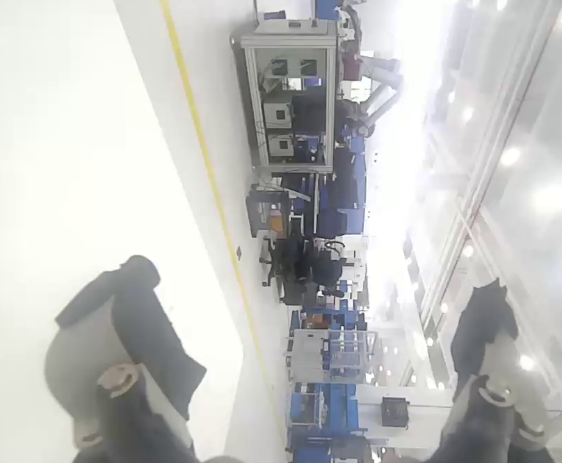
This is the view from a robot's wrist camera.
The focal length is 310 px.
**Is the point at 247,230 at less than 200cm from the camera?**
no

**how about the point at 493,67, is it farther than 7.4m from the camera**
no

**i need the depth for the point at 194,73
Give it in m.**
about 2.321m

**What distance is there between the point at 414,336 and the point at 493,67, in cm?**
about 543.2cm

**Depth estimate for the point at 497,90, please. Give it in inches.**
about 196.1in

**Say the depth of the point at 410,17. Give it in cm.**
about 543.6cm

